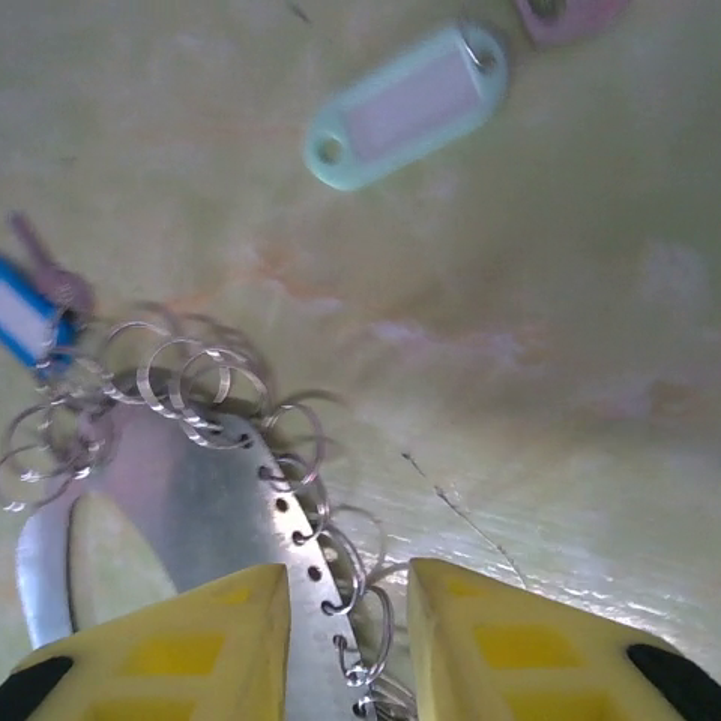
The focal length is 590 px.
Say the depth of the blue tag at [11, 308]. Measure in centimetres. 17.9 centimetres
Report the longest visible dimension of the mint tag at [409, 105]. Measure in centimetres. 5.0 centimetres
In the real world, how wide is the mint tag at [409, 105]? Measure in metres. 0.023 metres
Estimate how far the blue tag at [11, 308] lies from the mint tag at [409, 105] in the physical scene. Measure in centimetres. 13.3 centimetres
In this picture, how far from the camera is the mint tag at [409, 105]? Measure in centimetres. 13.2 centimetres
